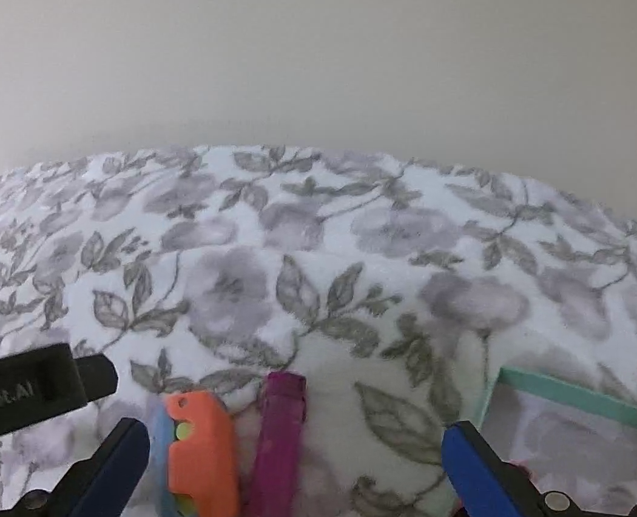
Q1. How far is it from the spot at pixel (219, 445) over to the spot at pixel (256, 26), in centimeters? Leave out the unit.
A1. 36.2

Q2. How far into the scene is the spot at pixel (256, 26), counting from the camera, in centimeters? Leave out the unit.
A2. 31.9

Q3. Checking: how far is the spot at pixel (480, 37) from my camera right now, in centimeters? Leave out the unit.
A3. 25.8

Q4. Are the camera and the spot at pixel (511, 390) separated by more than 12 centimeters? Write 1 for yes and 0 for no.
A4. 1

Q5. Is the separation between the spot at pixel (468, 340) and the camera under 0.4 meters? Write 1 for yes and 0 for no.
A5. 1

